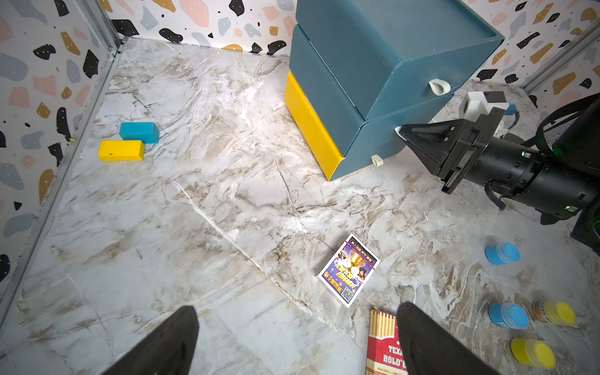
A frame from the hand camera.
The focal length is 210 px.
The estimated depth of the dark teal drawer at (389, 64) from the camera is 8.2 in.
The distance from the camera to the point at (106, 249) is 11.7 in.
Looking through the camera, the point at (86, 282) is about 10.9 in away.
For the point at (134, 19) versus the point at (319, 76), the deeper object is the point at (134, 19).
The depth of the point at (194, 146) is 15.1 in.
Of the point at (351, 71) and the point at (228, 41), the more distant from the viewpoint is the point at (228, 41).
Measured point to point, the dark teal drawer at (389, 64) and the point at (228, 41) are 17.9 in apart.
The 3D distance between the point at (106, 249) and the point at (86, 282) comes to 1.6 in.
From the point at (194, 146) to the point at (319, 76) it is 9.7 in.
